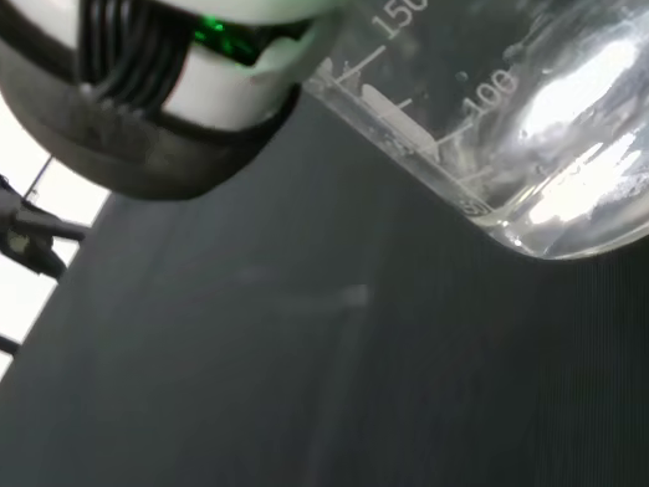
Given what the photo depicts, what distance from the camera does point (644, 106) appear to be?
134 mm

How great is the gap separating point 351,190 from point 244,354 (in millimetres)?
75

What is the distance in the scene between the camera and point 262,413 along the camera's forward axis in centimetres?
25.1

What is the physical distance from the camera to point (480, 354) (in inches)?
7.17

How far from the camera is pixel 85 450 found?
370mm

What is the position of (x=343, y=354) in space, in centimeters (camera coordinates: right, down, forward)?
(0.6, 3.4, 23.1)

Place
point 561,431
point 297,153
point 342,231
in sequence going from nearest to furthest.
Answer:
1. point 561,431
2. point 342,231
3. point 297,153

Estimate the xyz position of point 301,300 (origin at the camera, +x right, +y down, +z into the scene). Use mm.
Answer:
(-8, 21, 276)

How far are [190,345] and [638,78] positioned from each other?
247mm

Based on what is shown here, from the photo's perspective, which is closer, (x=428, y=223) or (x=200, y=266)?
(x=428, y=223)

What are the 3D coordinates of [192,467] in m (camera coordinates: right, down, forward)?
(-0.046, 0.079, 0.271)

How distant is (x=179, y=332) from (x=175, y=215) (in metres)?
0.152

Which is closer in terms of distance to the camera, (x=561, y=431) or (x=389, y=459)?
(x=561, y=431)

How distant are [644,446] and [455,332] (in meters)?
0.065

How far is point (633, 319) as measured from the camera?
0.151 metres

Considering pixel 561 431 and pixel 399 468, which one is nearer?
pixel 561 431

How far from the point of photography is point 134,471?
1.012 ft

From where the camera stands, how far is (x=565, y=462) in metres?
0.146

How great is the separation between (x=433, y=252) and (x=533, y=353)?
61 mm

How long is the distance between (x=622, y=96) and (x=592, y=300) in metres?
0.048

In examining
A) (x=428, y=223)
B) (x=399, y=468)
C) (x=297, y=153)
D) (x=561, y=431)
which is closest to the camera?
(x=561, y=431)

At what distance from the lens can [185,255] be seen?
0.427m

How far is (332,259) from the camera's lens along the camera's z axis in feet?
0.900
